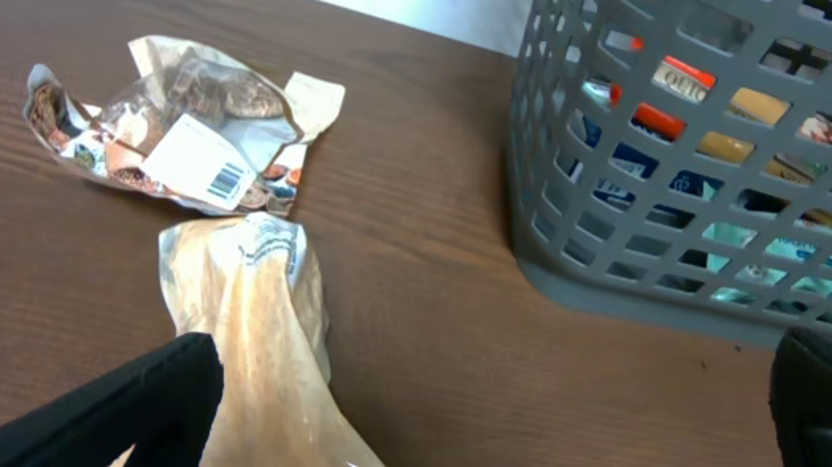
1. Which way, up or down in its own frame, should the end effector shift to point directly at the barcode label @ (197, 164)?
down
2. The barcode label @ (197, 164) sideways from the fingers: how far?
left by 14.1 centimetres
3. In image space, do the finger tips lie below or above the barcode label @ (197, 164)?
below
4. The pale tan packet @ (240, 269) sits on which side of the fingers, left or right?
left
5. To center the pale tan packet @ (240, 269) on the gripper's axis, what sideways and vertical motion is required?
left by 9.3 centimetres; down by 5.5 centimetres
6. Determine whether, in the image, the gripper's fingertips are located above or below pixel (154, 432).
above
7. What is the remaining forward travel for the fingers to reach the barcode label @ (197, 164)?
17.7 centimetres
